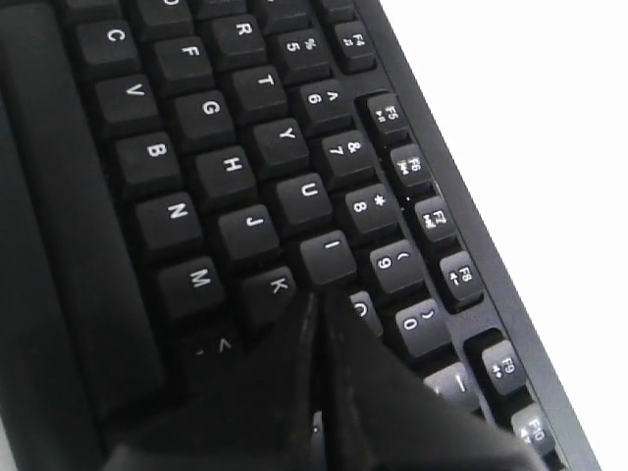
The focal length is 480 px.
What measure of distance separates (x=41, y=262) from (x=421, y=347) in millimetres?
104

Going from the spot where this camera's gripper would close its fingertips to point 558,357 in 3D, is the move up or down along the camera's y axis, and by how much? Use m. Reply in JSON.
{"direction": "down", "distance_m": 0.019}

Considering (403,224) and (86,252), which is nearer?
(86,252)

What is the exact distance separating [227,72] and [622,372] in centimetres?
18.3

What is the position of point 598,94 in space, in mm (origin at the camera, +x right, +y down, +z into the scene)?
(133, -57, 229)

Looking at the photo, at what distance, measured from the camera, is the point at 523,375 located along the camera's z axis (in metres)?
0.14

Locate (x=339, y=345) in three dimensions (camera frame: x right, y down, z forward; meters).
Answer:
(0.005, 0.024, 0.088)

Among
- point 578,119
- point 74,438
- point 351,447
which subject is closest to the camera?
point 351,447

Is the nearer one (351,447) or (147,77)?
(351,447)

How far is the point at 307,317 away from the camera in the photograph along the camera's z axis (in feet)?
0.32

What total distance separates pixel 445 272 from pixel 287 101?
73 millimetres

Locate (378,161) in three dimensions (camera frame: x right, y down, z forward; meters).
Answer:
(0.021, -0.018, 0.157)

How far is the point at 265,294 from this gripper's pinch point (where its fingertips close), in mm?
22

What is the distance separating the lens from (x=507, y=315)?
15.1cm

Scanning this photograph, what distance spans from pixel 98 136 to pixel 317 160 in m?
0.06

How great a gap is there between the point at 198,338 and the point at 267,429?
7.1 cm

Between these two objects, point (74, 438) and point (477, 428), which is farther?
point (74, 438)

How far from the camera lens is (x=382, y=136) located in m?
0.16

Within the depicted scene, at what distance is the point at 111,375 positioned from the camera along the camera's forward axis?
117 millimetres

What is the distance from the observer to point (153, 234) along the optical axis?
129 mm

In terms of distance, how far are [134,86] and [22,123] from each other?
31mm

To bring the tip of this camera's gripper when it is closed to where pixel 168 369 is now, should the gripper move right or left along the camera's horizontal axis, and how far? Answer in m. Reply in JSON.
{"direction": "left", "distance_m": 0.038}

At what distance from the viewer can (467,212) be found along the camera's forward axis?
15.9 centimetres

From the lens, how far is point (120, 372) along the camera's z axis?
0.12 m

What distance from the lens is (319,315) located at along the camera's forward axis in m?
0.10

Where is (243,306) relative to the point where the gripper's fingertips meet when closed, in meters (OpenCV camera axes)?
(-0.020, -0.009, 0.009)

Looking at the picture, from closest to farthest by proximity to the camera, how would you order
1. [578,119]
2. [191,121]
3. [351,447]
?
[351,447], [191,121], [578,119]
